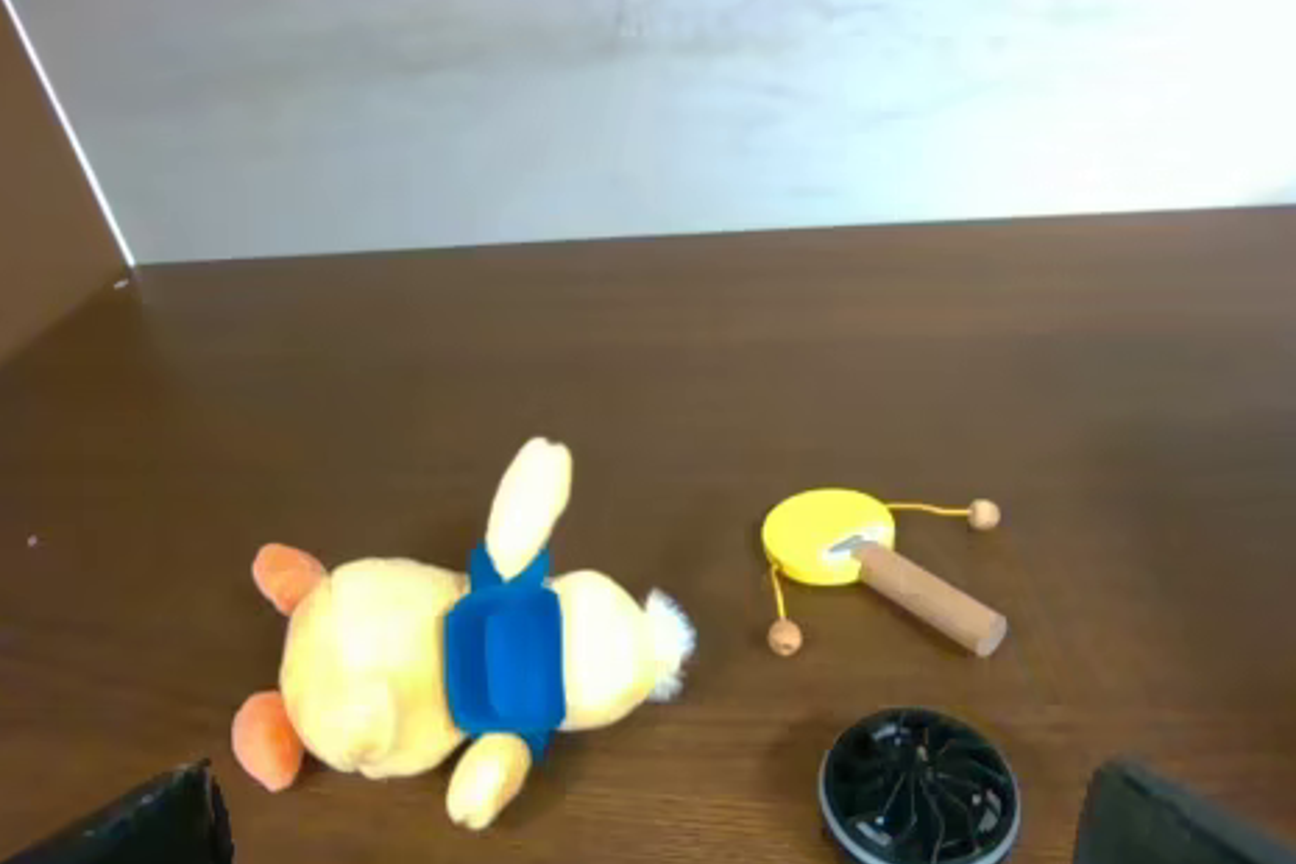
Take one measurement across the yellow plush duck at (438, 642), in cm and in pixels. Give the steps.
True size ≈ 11.8 cm
Edge pixels: (248, 774), (546, 568)
Size in pixels = √((546 − 248)² + (774 − 568)²) = 362 px
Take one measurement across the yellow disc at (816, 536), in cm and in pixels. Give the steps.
True size ≈ 4.9 cm
Edge pixels: (762, 536), (893, 536)
Size in pixels = 893 − 762 = 131 px
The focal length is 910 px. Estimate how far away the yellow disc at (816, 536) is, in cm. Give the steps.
Distance = focal length × true size / size in pixels = 910 × 4.9 / 131 = 34.0 cm
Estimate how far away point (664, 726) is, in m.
0.30
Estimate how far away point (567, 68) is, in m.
0.57
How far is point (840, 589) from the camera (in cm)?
33.6
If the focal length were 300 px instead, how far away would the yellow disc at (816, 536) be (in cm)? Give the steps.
Distance = focal length × true size / size in pixels = 300 × 4.9 / 131 = 11.2 cm
